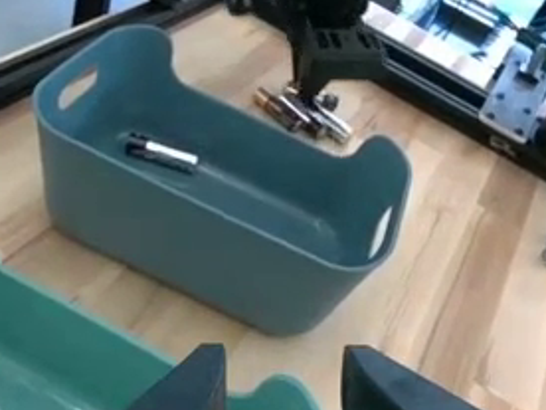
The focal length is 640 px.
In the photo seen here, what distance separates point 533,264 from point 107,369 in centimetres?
36.5

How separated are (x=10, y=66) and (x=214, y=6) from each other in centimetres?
26.6

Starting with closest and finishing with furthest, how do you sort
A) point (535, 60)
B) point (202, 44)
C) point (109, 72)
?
point (109, 72) → point (202, 44) → point (535, 60)

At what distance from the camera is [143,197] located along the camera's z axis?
1.046 feet

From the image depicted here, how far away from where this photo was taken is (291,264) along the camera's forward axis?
314mm

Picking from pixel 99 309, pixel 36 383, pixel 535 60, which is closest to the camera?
pixel 36 383

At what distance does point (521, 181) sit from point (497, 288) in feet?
0.549

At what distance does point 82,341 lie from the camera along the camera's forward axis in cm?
28.2

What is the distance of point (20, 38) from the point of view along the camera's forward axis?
2.040m

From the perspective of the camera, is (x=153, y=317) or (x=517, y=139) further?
(x=517, y=139)

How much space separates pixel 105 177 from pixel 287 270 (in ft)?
0.334

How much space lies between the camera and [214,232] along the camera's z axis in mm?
318

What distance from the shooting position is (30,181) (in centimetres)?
39.4

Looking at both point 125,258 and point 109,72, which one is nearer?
point 125,258

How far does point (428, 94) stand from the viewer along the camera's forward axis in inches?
25.37

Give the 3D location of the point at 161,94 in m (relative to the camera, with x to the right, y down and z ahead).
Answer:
(-0.077, -0.075, 0.443)

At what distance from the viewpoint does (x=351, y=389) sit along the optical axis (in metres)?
0.097

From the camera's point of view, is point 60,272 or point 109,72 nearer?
point 60,272

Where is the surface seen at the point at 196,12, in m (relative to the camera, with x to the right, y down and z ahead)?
(-0.076, -0.184, 0.636)

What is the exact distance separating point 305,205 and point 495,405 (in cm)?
17.7

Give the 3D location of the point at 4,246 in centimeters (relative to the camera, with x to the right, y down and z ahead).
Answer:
(-15.1, 2.3, 35.0)

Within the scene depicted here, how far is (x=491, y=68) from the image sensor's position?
78.2 cm

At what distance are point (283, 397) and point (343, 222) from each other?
0.201 meters
